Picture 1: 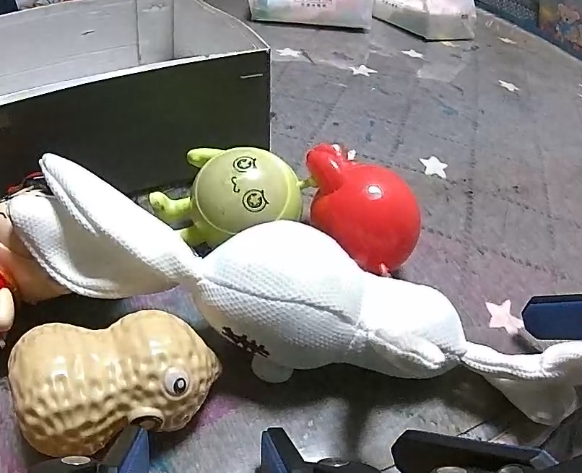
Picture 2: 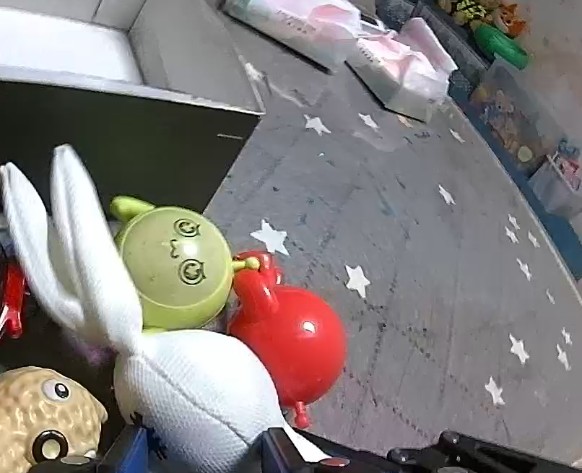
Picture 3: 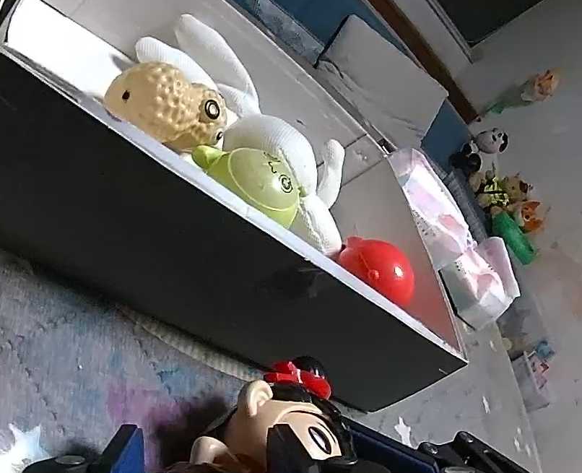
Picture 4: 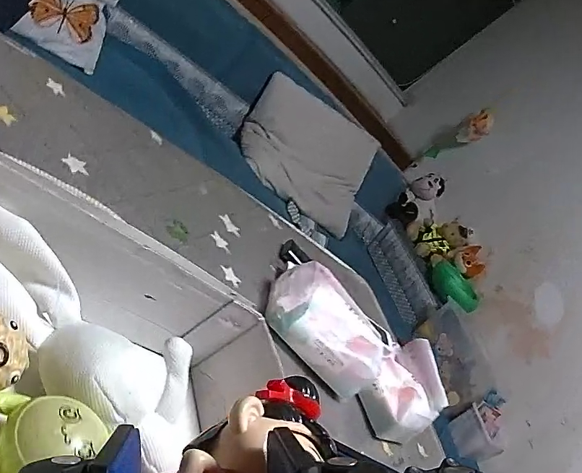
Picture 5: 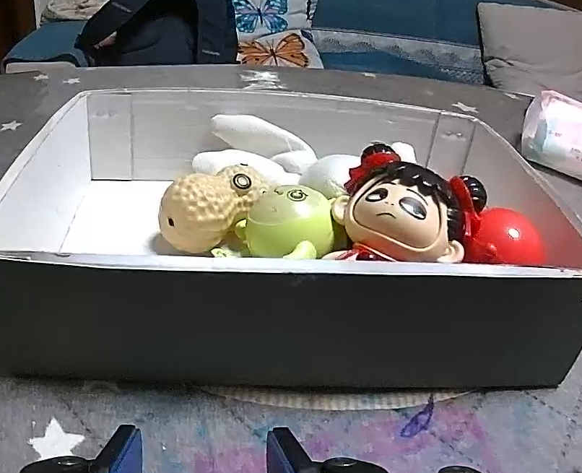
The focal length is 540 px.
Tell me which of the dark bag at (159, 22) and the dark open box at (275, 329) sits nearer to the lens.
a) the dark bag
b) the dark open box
b
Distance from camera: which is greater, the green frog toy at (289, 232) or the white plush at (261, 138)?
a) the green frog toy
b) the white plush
b
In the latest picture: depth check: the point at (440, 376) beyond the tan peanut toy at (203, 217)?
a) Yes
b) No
b
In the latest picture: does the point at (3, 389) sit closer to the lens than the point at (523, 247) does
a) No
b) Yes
b
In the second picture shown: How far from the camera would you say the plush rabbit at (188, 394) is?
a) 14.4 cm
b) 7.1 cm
a
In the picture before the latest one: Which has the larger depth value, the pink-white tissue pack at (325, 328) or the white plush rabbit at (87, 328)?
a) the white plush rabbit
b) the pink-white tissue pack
b
